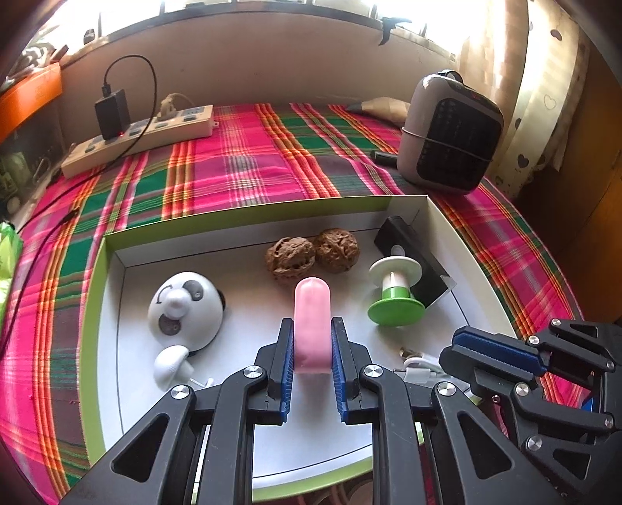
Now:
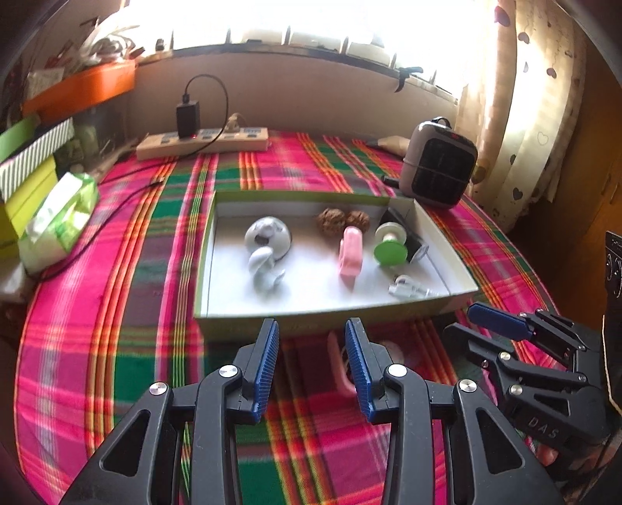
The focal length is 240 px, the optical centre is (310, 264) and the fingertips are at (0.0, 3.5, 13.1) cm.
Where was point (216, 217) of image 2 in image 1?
[121, 270]
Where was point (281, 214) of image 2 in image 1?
[212, 248]
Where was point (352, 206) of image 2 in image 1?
[328, 220]
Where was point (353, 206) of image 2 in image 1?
[330, 219]
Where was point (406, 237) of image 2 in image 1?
[420, 274]
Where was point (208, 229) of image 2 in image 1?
[98, 303]
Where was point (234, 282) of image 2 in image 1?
[148, 393]
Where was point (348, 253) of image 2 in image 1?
[304, 342]
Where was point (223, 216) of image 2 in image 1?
[131, 265]
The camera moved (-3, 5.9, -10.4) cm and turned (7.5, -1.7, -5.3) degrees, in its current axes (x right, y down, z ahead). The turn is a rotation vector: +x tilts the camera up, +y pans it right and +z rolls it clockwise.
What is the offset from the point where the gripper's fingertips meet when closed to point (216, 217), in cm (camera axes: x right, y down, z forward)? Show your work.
In image 1: (121, 270)
Lens distortion: too large to triangulate
Depth by eye: about 23.5 cm
Right of the camera: about -9.9 cm
Down from the camera: about -4.9 cm
Offset = (right, down, depth) - fingertips = (-9.9, -4.9, 23.5) - (0.0, 3.5, 13.1) = (-9.9, -8.4, 10.4) cm
Is that point where the fingertips would close? no
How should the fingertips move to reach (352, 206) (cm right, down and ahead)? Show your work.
In image 1: (328, 220)
Lens distortion: small
Corrected for the turn = (328, 220) rotated by (-7.5, 1.7, 5.3) degrees = (337, 254)
Disparity in y = 254 - 206 = 48 px
Pixels from centre = 254 - 264 = -10 px
Depth = (focal length * move down - pixels from centre * move ahead) / disparity = (240 * 5.9 - (-10) * (-10.4)) / 48 = (1416 - 104) / 48 = 1312 / 48 = 27.3 cm
Right of the camera: about 4.9 cm
Down from the camera: about -6.8 cm
Offset = (right, down, depth) - fingertips = (4.9, -6.8, 27.3) - (0.0, 3.5, 13.1) = (4.9, -10.3, 14.2) cm
Is that point where the fingertips would close? no
